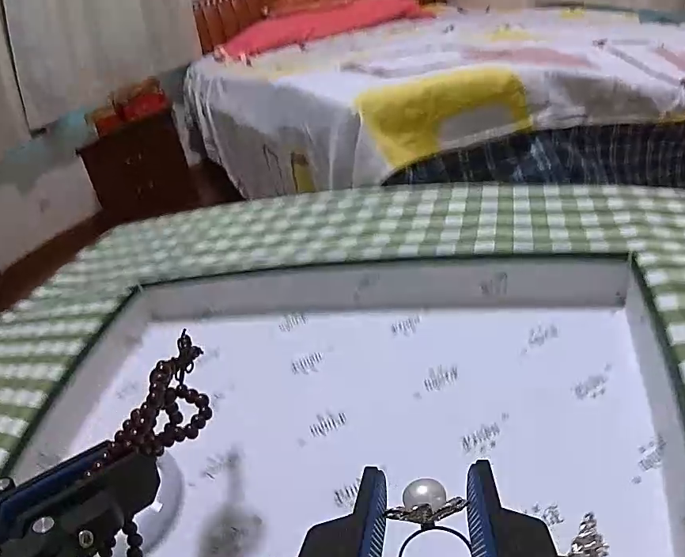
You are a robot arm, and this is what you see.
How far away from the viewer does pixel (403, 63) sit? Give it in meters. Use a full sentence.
Pixel (403, 63) lies at roughly 0.671 m from the camera.
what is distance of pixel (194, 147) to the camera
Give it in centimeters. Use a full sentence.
Relative to the camera, pixel (194, 147) sits at a depth of 234.0 cm.
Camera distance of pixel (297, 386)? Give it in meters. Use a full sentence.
In camera coordinates, pixel (297, 386) has a depth of 0.251 m.
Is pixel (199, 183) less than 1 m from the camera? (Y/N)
N.
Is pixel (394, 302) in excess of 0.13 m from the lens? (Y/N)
Y.
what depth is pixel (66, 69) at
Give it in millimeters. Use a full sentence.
Looking through the camera, pixel (66, 69) is about 1881 mm away.
